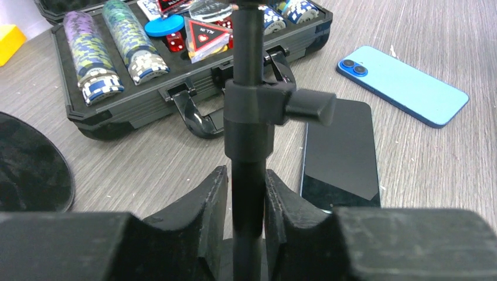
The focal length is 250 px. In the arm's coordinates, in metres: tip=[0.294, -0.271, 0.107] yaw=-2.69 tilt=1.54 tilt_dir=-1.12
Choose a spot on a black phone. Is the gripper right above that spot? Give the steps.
Black phone: at (340, 184)
Going straight down, the gripper lands at: (243, 172)
Gap right in the picture ~ 0.083 m
Gap up in the picture ~ 0.038 m (as if seen from straight overhead; perspective puts the point's pixel below the landing spot)
Picture right, in the arm's axes = (cos(yaw), sin(yaw)) = (cos(-2.69), sin(-2.69)) = (-0.900, -0.436)
Picture up, in the arm's axes = (-sin(yaw), cos(yaw)) = (0.436, -0.900)
Move = gap right * picture right + gap up * picture up = 0.083 * (-0.900, -0.436) + 0.038 * (0.436, -0.900) = (-0.058, -0.070) m
Target = tip + move = (0.294, -0.271) + (-0.058, -0.070) = (0.236, -0.341) m
Length of the move = sqrt((-0.058)**2 + (-0.070)**2) = 0.091 m
Lined up (within 0.02 m)? 0.091 >= 0.02, so no
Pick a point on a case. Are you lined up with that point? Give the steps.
Case: at (166, 96)
Going straight down, the gripper lands at: (243, 172)
Gap right in the picture ~ -0.085 m
Gap up in the picture ~ 0.121 m
Picture right, in the arm's axes = (cos(yaw), sin(yaw)) = (cos(-2.69), sin(-2.69)) = (-0.900, -0.436)
Picture up, in the arm's axes = (-sin(yaw), cos(yaw)) = (0.436, -0.900)
Move = gap right * picture right + gap up * picture up = -0.085 * (-0.900, -0.436) + 0.121 * (0.436, -0.900) = (0.129, -0.072) m
Target = tip + move = (0.294, -0.271) + (0.129, -0.072) = (0.423, -0.343) m
Length of the move = sqrt(0.129**2 + (-0.072)**2) = 0.148 m
Lined up (within 0.02 m)? 0.148 >= 0.02, so no
